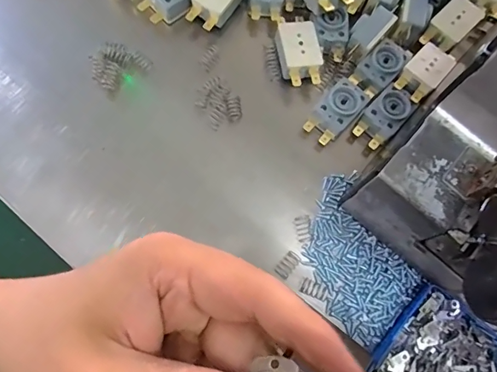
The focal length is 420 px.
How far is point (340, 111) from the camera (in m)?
0.291
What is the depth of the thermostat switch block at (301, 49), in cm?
30.7
